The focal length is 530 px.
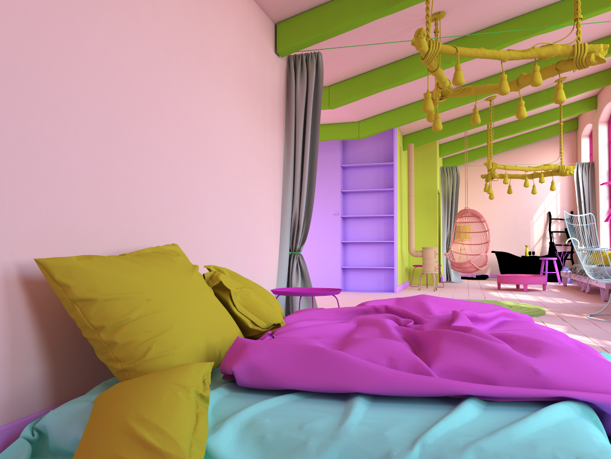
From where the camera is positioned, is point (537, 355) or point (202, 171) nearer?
point (537, 355)

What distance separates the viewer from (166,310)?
218 cm

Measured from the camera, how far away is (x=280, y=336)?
2.49m

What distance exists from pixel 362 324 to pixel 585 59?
3175 millimetres

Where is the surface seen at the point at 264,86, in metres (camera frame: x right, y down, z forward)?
(-0.37, -1.34, 4.77)

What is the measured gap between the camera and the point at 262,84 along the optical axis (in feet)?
15.5

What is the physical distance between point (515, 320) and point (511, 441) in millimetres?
1552

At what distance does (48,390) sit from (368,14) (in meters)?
4.02

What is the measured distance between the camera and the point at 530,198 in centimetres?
1390

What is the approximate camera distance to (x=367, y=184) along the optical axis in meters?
9.88

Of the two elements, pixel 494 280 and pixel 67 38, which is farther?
pixel 494 280

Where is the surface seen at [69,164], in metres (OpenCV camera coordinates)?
(-1.08, -0.33, 2.41)

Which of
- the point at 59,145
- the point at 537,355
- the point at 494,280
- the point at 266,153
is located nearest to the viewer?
the point at 537,355

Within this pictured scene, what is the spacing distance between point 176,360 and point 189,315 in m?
0.23

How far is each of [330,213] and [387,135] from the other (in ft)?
5.83

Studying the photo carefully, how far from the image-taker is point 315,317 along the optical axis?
3027mm

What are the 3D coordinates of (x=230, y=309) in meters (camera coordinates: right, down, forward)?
(-0.40, 0.39, 2.81)

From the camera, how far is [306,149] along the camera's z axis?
5.19 meters

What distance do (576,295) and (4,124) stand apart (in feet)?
29.8

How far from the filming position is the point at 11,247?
6.89 ft

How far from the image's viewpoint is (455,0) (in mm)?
5514

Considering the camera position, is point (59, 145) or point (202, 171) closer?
point (59, 145)

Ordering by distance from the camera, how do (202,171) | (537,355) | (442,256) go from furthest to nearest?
(442,256) > (202,171) > (537,355)
